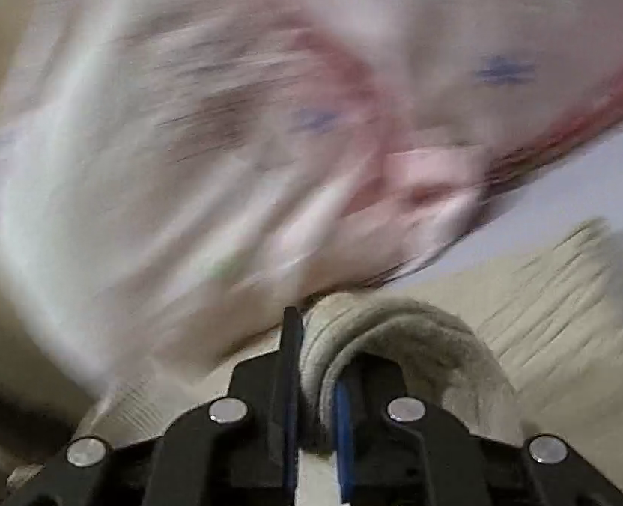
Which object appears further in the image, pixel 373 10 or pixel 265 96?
pixel 265 96

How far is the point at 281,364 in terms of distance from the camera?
3.76 inches

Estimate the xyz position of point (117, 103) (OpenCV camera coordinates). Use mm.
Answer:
(-120, -90, 256)

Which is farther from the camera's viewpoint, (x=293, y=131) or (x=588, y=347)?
(x=293, y=131)

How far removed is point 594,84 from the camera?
0.598 feet

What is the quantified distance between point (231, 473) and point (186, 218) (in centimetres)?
24.0

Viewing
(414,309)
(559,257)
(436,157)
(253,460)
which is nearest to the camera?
(253,460)

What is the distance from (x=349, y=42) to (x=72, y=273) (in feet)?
0.928

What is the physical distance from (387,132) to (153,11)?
15.4cm

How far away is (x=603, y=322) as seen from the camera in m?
0.142

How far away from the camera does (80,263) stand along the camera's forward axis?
337 mm

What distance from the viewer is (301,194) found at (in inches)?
10.44

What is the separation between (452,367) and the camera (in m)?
0.114

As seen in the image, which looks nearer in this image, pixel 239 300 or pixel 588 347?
pixel 588 347

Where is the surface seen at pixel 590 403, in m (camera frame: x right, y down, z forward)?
(0.096, 0.054, 0.133)

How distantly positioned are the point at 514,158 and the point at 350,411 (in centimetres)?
19.3

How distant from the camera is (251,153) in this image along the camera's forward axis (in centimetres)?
26.5

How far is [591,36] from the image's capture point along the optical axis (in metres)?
0.166

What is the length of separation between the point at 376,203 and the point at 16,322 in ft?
3.239

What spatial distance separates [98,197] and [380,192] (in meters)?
0.191

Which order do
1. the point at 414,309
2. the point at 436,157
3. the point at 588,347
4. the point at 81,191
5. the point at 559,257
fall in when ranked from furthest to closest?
the point at 81,191 → the point at 436,157 → the point at 559,257 → the point at 588,347 → the point at 414,309

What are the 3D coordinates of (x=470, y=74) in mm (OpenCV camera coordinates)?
(77, -85, 201)

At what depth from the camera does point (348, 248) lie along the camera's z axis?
27.3 centimetres
